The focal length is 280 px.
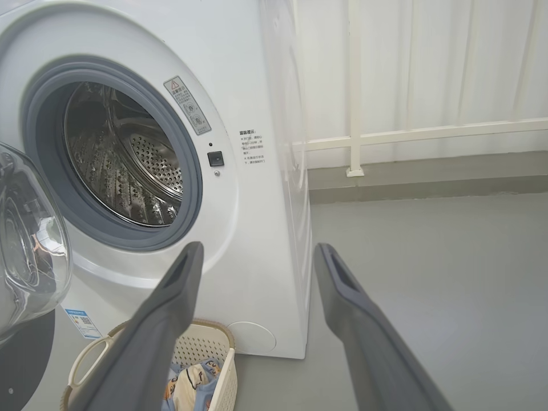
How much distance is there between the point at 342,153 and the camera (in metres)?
1.188

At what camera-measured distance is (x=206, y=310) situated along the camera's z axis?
1.741 ft

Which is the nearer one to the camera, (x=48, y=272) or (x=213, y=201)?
(x=48, y=272)

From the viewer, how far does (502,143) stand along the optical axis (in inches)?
44.87

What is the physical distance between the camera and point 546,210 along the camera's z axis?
3.006ft

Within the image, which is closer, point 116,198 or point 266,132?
point 266,132

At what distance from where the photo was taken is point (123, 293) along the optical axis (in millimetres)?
549

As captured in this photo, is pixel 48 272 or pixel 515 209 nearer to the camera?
pixel 48 272

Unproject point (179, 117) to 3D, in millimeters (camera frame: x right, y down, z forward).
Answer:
(-129, -120, 370)

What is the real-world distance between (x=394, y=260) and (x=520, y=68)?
76.7 cm

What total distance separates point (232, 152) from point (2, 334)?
1.086 feet

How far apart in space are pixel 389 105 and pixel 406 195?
34.3 cm

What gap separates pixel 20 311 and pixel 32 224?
0.102 metres

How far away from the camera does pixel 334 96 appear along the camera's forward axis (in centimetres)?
106.5

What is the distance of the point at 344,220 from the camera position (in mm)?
1052

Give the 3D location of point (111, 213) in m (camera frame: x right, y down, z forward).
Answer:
(-0.329, 0.016, 0.538)

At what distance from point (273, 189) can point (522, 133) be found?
121.5cm

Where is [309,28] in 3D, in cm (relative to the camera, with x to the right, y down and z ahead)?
(11.9, -60.6, 96.3)

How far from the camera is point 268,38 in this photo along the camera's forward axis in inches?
12.32

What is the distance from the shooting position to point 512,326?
59.1 centimetres

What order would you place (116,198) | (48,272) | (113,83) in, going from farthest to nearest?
(116,198) → (113,83) → (48,272)

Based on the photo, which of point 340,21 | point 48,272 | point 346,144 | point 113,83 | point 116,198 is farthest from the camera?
point 346,144

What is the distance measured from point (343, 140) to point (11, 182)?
1.019m
